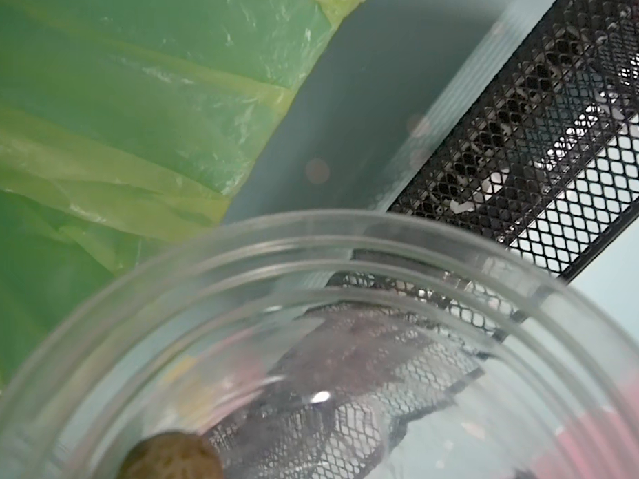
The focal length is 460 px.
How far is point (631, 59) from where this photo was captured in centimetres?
19.4

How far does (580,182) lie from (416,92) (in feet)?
0.69

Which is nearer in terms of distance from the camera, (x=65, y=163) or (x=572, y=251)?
(x=65, y=163)

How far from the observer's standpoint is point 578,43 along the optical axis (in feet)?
0.65

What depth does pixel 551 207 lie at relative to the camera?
0.21m

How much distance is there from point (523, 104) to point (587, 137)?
0.03 meters

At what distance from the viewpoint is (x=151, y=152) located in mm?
163

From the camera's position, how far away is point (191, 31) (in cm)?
15.2

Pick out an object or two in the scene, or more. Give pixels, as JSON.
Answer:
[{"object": "tipped jar", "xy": [461, 282]}]

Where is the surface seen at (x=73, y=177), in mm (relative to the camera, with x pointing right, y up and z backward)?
(-80, 19, -152)

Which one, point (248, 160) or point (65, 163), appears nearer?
point (65, 163)

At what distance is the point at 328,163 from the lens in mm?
424

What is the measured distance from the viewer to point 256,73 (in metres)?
0.16

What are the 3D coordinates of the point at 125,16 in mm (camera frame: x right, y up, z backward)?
(-60, 64, -145)

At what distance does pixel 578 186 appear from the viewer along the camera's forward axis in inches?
8.19

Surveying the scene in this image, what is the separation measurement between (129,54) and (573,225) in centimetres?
19.3

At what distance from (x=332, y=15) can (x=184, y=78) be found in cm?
5.3

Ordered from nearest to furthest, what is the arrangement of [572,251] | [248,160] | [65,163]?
[65,163] < [248,160] < [572,251]
